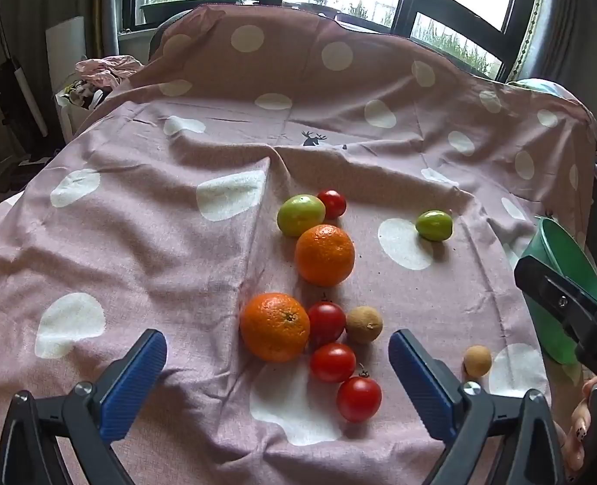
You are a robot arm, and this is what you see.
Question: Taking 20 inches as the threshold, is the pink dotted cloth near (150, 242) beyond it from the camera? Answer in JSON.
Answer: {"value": false}

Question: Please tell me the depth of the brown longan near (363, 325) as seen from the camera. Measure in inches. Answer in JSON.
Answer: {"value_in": 6.6}

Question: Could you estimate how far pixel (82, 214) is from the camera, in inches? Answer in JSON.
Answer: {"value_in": 7.8}

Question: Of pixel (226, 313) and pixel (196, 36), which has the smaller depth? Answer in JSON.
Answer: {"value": "pixel (226, 313)"}

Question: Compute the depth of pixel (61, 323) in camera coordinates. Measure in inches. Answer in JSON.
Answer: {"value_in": 5.2}

